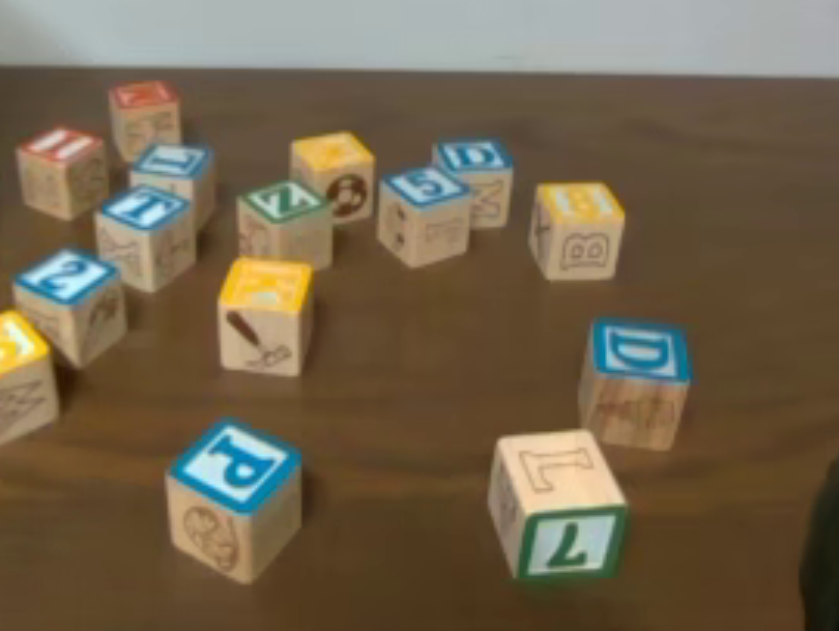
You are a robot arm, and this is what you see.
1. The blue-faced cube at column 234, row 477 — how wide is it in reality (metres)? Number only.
0.042
